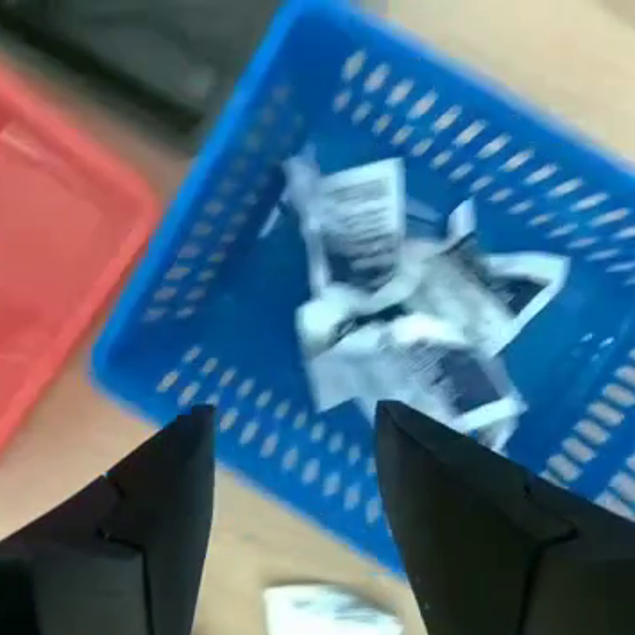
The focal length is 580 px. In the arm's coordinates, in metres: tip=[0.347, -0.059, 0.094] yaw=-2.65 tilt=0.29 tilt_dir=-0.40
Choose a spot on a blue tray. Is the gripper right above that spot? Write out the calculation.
Blue tray: at (630, 269)
Spot straight below the gripper: (314, 354)
Gap right in the image ≈ 0.092 m
Gap up in the image ≈ 0.027 m
Image right, in the arm's axes = (cos(yaw), sin(yaw)) = (cos(-2.65), sin(-2.65)) = (-0.882, -0.472)
Image up, in the arm's axes = (-sin(yaw), cos(yaw)) = (0.472, -0.882)
Move = gap right × image right + gap up × image up = 0.092 × (-0.882, -0.472) + 0.027 × (0.472, -0.882) = (-0.068, -0.067) m
Goal = tip + move = (0.347, -0.059) + (-0.068, -0.067) = (0.279, -0.126) m
Length of the move = √((-0.068)² + (-0.067)²) = 0.095 m
Lined up (within 0.02 m)? 0.095 ≥ 0.02, so no
